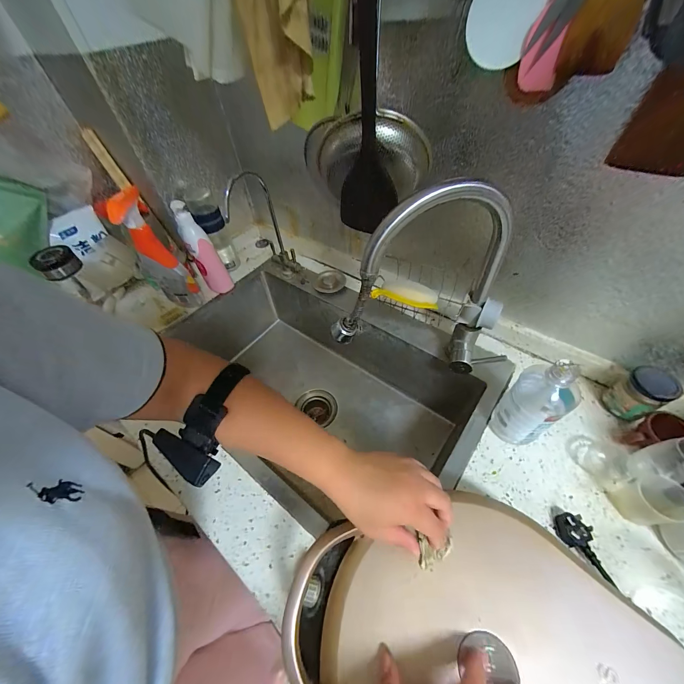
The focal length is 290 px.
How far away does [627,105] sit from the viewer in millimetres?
311

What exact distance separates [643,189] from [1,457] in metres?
0.630

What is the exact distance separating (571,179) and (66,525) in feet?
1.992

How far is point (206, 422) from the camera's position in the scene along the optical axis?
0.297 m

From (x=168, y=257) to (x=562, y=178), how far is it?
723mm

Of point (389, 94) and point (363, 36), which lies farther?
point (389, 94)

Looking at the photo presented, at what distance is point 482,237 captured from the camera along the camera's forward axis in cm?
49.9

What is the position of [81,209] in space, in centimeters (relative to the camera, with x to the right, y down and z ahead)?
(-62.5, -31.7, 69.3)

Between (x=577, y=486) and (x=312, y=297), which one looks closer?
(x=577, y=486)

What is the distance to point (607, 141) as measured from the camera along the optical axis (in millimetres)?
335

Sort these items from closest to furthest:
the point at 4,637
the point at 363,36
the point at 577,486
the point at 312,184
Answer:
the point at 4,637 → the point at 363,36 → the point at 577,486 → the point at 312,184

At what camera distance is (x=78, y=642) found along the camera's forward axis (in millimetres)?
165

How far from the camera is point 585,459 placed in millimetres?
447

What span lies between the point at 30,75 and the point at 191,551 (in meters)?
0.940

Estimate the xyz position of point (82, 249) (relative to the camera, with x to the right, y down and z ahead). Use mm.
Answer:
(-633, -226, 705)

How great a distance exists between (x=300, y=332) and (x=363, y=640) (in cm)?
68.4

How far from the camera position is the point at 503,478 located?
1.436 feet

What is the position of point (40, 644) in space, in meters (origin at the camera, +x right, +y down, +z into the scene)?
(-0.160, 0.161, 0.153)

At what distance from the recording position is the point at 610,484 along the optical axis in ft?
1.389

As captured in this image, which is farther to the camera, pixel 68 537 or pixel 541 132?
pixel 541 132

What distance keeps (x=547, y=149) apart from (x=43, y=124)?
0.961 m

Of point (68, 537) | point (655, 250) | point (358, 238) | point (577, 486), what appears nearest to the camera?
point (68, 537)

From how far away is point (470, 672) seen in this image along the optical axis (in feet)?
0.754
